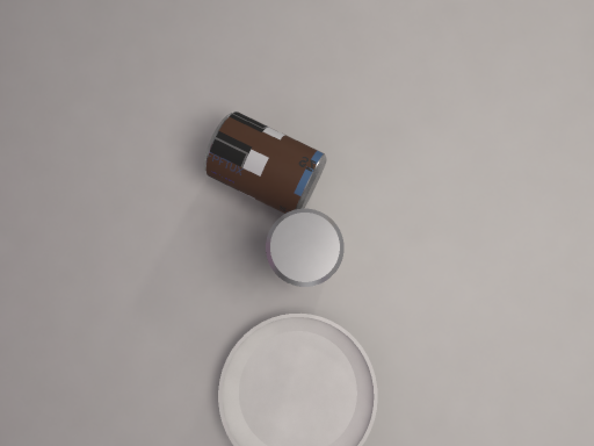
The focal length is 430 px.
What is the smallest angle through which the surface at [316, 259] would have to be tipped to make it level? Approx. 0 deg.
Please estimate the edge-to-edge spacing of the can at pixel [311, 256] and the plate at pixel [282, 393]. Approx. 0.029 meters.
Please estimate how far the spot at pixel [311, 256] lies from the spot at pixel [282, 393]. Approx. 0.184 meters.
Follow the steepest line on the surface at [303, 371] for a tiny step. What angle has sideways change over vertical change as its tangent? Approx. 90 deg.
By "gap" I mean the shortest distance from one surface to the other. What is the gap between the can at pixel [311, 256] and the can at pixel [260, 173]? Approx. 0.005 meters.
